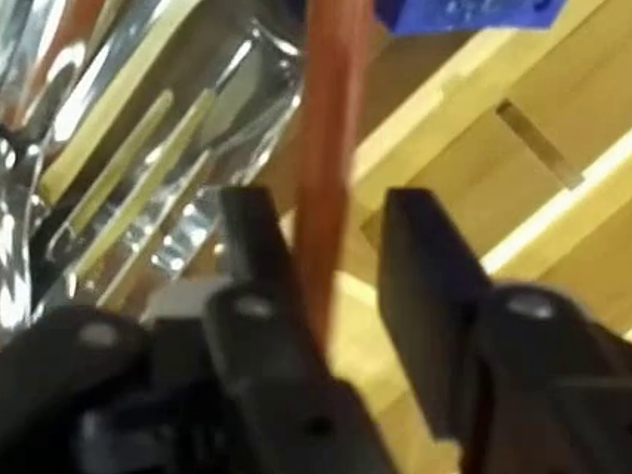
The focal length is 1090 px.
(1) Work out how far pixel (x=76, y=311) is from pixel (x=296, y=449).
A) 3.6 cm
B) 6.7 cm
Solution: A
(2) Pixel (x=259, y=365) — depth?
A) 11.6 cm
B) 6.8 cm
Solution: A
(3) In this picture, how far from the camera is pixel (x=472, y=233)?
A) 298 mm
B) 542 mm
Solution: A
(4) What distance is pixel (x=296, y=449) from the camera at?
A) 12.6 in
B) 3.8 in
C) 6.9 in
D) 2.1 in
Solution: B
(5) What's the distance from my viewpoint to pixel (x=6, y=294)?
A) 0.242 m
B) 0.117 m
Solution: A
